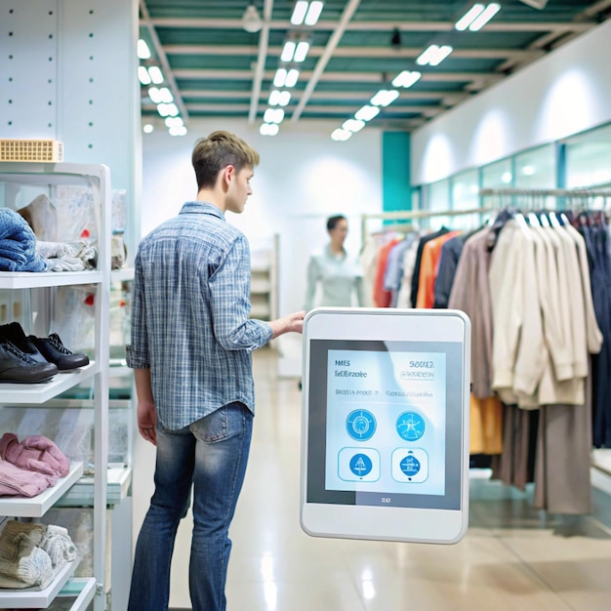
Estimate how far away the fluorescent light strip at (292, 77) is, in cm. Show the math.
Opposite edges: (294, 68), (289, 87)
Real span: about 20.4 cm
Apparent span = sqrt((294 - 289)^2 + (87 - 68)^2) = 20 px
Focal length: about 830 px
Distance = focal length * real span / apparent span = 830 * 20.4 / 20 = 846.6 cm
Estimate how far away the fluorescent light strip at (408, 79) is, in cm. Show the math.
Opposite edges: (395, 87), (415, 71)
Real span: about 28.6 cm
Apparent span = sqrt((415 - 395)^2 + (87 - 71)^2) = 26 px
Distance = focal length * real span / apparent span = 830 * 28.6 / 26 = 913.0 cm
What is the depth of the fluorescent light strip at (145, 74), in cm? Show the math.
Opposite edges: (141, 65), (146, 85)
Real span: about 20.0 cm
Apparent span = sqrt((146 - 141)^2 + (85 - 65)^2) = 21 px
Distance = focal length * real span / apparent span = 830 * 20.0 / 21 = 790.5 cm
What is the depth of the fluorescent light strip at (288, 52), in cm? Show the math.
Opposite edges: (291, 41), (285, 62)
Real span: about 20.4 cm
Apparent span = sqrt((291 - 285)^2 + (62 - 41)^2) = 22 px
Distance = focal length * real span / apparent span = 830 * 20.4 / 22 = 769.6 cm
